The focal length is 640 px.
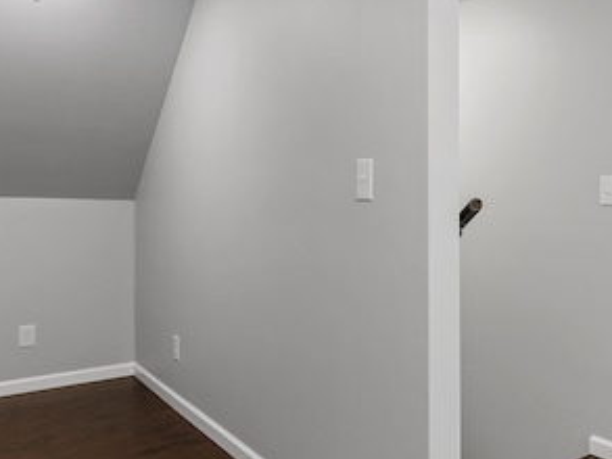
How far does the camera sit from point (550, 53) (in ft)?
9.26

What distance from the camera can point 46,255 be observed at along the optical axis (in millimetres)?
4280

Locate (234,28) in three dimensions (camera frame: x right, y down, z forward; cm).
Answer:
(-30, -90, 292)

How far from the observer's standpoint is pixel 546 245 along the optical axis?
9.44 ft

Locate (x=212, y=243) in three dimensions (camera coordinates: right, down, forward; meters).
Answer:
(-0.42, 0.06, 3.21)

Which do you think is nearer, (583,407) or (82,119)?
(583,407)

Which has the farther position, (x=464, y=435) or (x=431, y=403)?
(x=464, y=435)

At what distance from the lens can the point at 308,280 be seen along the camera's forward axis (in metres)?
2.36

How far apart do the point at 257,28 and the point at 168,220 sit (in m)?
1.48

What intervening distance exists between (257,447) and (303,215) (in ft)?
3.47

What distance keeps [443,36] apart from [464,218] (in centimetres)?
62

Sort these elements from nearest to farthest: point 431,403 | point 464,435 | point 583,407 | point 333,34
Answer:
point 431,403, point 333,34, point 583,407, point 464,435

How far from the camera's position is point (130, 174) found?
14.0 feet

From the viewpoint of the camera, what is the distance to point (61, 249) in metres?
4.31

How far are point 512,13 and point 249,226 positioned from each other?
1.66m

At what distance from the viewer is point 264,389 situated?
2711mm

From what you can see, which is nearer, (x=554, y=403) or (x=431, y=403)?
(x=431, y=403)

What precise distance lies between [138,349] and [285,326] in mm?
2154

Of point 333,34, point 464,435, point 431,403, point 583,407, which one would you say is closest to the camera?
point 431,403

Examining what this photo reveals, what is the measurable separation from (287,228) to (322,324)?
41 cm

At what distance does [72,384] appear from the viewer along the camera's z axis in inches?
170

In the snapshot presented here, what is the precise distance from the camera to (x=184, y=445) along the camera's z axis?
3.19 metres

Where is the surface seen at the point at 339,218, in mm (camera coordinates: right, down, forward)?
(120, -40, 2150)
